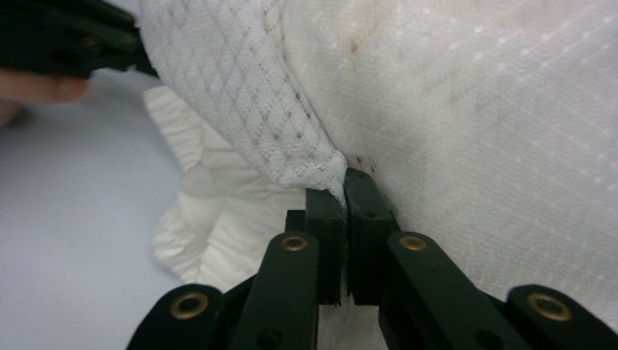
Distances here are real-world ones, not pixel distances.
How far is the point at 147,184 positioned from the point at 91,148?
0.154 ft

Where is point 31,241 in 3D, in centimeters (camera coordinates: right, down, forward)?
(-16.4, 3.9, 18.6)

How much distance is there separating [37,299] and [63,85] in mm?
119

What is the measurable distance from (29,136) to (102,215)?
0.080 meters

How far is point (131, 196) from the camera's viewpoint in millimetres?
198

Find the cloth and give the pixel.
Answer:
(467, 110)

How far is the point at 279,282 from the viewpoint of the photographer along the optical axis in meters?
0.060

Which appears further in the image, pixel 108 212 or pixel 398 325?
pixel 108 212

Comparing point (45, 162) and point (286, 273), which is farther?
point (45, 162)

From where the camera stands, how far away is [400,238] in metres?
0.075

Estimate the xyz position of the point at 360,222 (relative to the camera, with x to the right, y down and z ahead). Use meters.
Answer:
(0.013, 0.012, 0.079)

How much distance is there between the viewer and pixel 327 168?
0.321ft

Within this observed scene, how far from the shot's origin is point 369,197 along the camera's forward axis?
0.293ft

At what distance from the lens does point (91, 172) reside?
7.89 inches

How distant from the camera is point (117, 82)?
229 mm

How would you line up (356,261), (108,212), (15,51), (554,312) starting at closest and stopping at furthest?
(554,312)
(356,261)
(15,51)
(108,212)

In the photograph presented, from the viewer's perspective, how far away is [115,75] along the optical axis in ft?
0.762
